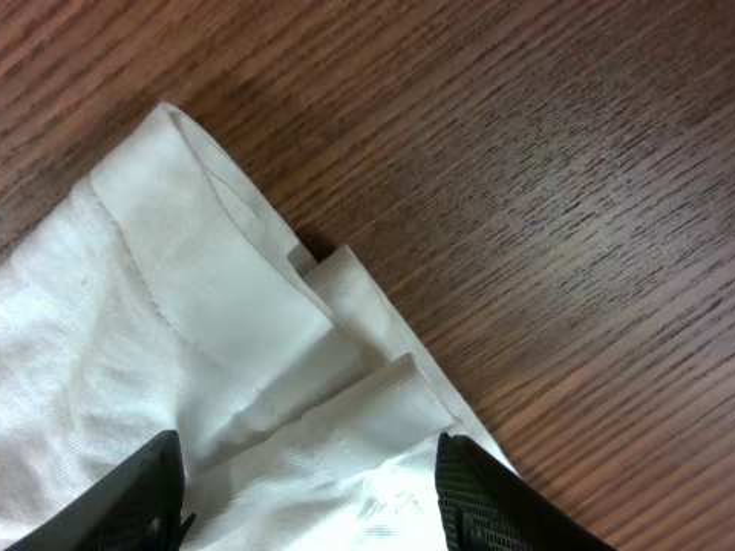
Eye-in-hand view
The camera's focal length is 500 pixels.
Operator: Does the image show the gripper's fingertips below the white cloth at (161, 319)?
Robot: yes
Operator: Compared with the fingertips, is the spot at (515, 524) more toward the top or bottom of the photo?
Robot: bottom
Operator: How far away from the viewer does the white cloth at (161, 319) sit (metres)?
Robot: 0.106 meters
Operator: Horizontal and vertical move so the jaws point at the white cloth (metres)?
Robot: 0.034 meters to the left / 0.018 meters up
